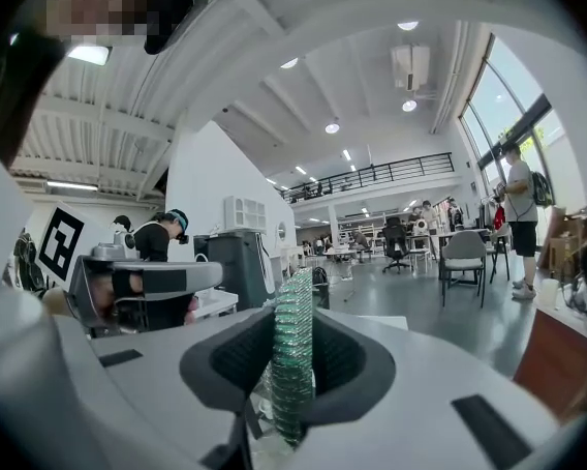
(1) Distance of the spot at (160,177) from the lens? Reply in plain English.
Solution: It's roughly 7.7 ft from the lens.
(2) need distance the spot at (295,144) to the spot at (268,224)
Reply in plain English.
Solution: Around 15.8 ft, point to point.
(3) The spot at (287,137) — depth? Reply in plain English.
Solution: It's about 20.4 ft away.
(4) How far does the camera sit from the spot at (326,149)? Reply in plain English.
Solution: Approximately 20.8 ft.
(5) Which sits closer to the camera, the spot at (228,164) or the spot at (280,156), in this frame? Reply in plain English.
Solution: Going with the spot at (228,164).
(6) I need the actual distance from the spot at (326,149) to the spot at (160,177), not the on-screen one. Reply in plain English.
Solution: Somewhere around 20.6 ft.
